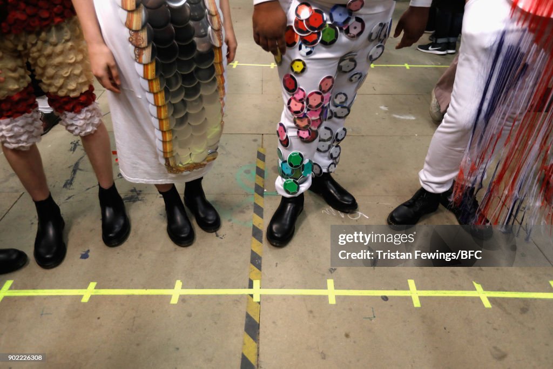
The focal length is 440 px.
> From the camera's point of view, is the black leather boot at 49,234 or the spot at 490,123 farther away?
black leather boot at 49,234
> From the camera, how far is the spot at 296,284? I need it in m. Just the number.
1.47
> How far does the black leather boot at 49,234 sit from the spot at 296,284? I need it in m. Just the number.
0.87
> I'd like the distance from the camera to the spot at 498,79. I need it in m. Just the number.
1.21
